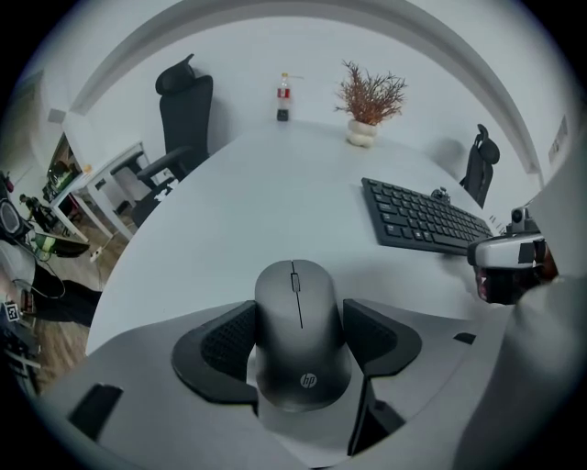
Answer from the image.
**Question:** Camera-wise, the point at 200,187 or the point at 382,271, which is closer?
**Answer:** the point at 382,271

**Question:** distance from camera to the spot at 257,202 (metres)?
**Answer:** around 0.180 meters

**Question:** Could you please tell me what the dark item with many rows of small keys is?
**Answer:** A keyboard.

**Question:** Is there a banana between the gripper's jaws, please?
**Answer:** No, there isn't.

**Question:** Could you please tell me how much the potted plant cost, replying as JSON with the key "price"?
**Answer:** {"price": "cannot be determined from the photo"}

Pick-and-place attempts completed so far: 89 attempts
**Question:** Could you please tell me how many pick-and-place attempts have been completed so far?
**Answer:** 89 attempts.

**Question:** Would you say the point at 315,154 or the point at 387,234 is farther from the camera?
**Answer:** the point at 315,154

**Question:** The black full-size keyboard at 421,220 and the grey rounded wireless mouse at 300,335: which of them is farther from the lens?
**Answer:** the black full-size keyboard

